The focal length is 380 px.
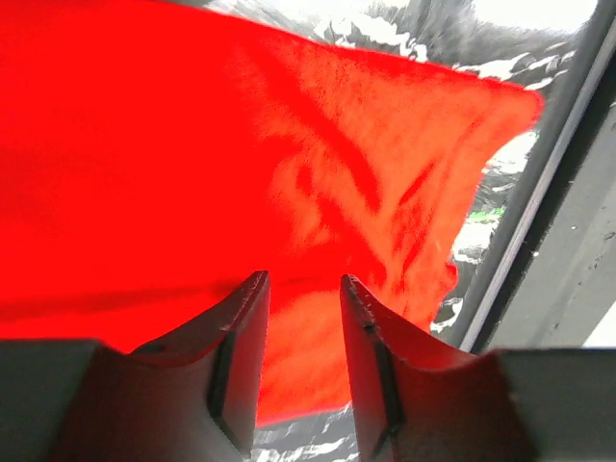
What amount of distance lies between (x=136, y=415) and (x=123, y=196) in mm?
113

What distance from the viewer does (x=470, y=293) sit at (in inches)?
9.78

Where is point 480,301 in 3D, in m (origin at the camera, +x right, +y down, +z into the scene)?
(0.119, 0.047, 0.259)

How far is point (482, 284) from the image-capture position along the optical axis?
9.78 inches

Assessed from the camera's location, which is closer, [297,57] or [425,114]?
[297,57]

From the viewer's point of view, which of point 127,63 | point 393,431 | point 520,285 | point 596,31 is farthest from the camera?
point 520,285

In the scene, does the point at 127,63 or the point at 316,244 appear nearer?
the point at 127,63

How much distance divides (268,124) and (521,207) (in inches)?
6.43

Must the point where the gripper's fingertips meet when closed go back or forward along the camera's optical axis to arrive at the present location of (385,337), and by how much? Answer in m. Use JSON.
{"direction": "back", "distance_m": 0.065}

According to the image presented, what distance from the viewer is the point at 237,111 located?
0.136 meters

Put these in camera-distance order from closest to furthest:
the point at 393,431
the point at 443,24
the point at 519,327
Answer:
the point at 393,431 < the point at 443,24 < the point at 519,327

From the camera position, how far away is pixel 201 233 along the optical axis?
0.159 m

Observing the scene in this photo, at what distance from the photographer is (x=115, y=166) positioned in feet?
0.440

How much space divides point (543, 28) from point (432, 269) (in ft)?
0.398

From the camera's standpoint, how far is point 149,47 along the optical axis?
0.118 metres

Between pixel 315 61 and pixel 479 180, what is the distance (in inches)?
3.94

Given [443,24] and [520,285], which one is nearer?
[443,24]

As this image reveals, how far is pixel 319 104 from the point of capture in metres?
0.142

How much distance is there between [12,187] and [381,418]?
0.138m

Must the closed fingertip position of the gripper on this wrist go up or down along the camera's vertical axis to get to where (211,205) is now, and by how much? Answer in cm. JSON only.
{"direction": "up", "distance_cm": 3.1}

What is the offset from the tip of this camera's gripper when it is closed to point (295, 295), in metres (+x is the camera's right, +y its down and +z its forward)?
(-0.005, 0.011, 0.039)

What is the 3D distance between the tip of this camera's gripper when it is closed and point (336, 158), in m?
0.053

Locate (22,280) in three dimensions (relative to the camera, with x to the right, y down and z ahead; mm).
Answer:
(-112, 18, 145)

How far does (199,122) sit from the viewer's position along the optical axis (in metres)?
0.135

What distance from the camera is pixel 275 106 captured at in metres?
0.139

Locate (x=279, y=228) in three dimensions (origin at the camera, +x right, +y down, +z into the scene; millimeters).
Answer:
(-13, -3, 168)

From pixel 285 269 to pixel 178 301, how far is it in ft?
0.171
